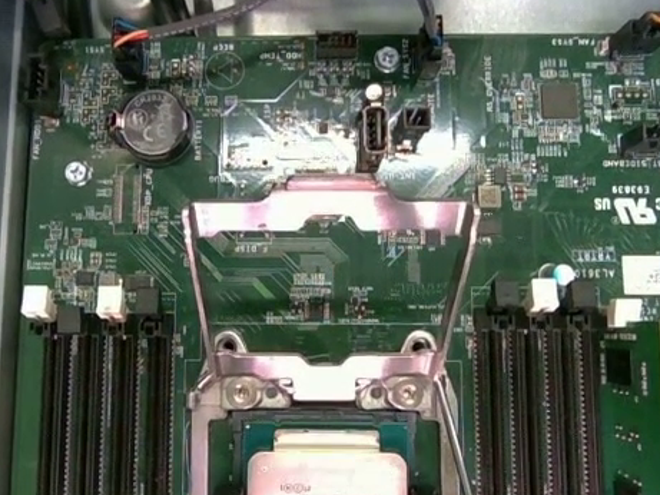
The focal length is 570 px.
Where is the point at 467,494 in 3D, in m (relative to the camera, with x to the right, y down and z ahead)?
(0.038, 0.069, 0.158)

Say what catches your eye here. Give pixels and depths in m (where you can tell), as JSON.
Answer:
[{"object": "motherboard", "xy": [516, 113], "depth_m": 0.177}, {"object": "cpu cover", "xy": [330, 209]}]

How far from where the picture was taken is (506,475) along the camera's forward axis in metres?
0.159

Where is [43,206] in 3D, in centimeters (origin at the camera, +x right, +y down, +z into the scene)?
(-8.7, -1.2, 16.6)

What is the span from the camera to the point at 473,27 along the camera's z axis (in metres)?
0.194

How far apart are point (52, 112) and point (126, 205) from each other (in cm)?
3.8

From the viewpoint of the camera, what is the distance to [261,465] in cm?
14.4

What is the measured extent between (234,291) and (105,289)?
1.45 inches

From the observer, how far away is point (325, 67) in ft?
0.579

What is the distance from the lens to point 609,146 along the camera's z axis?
0.177 metres

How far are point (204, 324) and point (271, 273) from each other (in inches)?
0.96

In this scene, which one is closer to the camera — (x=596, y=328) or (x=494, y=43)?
(x=596, y=328)

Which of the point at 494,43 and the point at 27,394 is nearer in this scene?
the point at 27,394

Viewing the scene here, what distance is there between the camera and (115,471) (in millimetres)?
154

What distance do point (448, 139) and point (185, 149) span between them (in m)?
0.080

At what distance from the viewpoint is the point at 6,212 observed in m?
0.159

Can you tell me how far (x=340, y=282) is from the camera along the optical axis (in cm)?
16.7
